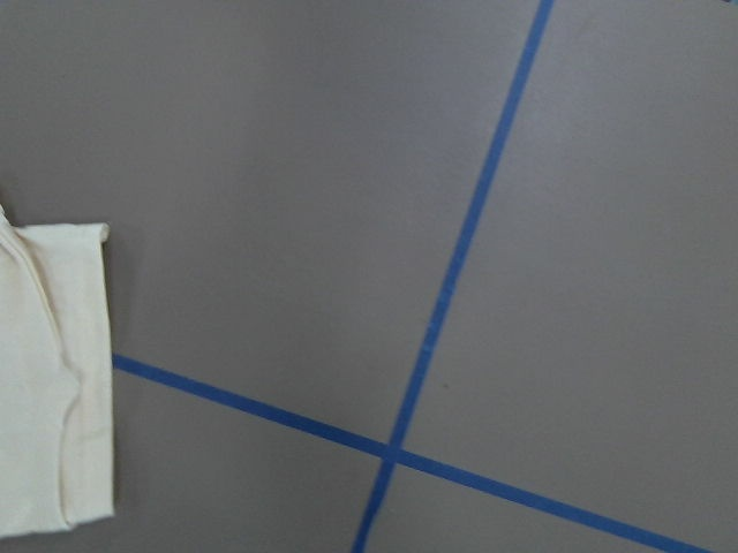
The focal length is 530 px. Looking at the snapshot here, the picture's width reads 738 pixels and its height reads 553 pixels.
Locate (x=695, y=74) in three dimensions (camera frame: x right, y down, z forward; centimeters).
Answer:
(24.6, -15.2, 40.2)

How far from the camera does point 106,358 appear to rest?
37.9cm

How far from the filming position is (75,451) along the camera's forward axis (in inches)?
14.55

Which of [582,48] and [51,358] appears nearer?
[51,358]

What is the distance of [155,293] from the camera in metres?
0.385

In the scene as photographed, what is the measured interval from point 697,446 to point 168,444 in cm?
37.4

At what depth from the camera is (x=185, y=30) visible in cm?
40.3

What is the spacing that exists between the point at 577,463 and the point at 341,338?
0.617 feet

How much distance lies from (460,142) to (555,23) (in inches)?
4.66

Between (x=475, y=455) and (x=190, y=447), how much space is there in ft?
0.659

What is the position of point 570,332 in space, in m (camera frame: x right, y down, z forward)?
(0.144, 0.041, 0.384)

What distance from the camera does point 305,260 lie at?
388 mm

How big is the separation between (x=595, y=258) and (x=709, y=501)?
0.189 metres

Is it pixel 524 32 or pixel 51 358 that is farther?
pixel 524 32

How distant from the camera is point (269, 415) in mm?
378

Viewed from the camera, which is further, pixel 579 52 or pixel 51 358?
pixel 579 52

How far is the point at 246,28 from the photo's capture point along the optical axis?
404mm

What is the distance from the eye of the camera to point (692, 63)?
1.320 feet

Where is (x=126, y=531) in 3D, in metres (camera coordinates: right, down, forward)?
(-0.171, 0.180, 0.372)

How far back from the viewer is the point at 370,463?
0.375 metres

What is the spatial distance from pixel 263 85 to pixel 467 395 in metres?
0.273
